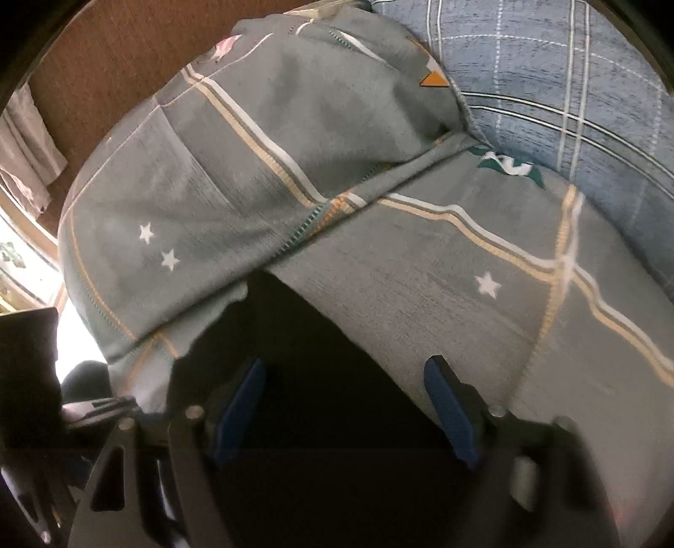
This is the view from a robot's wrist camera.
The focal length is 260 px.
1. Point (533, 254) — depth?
Roughly 132 millimeters.
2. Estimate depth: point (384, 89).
I'd estimate 182 millimeters.
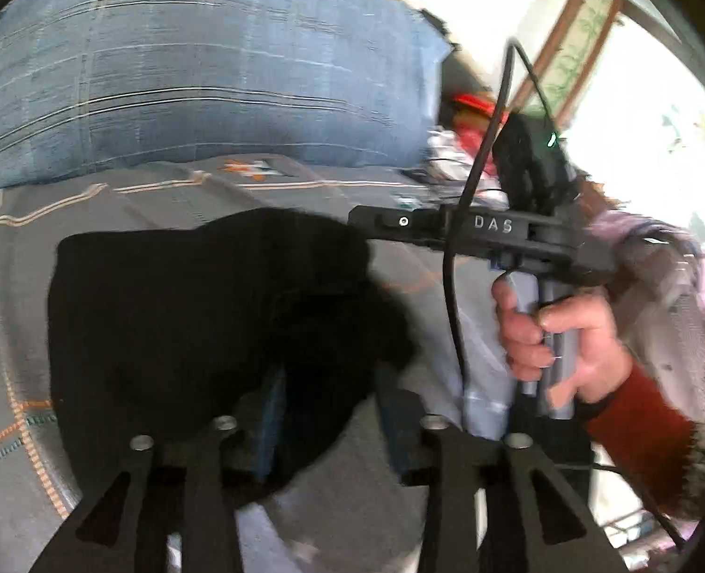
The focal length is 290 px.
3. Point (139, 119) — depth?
Roughly 244 millimeters.
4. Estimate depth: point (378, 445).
I'd estimate 175 millimeters.
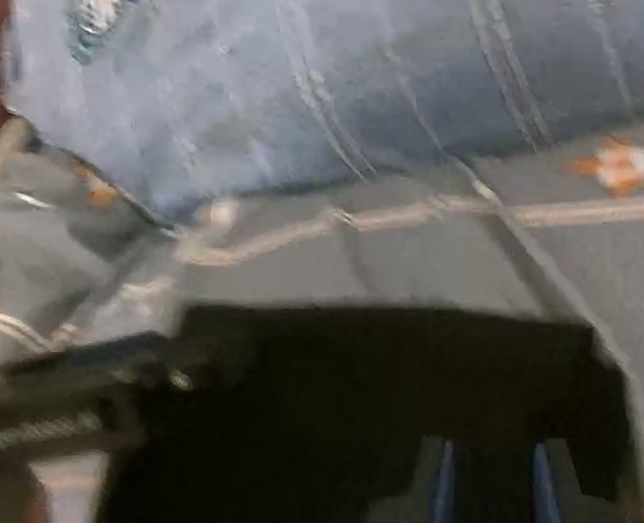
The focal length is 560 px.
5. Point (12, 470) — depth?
Roughly 153 millimeters.
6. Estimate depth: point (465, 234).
I'd estimate 321 millimeters.
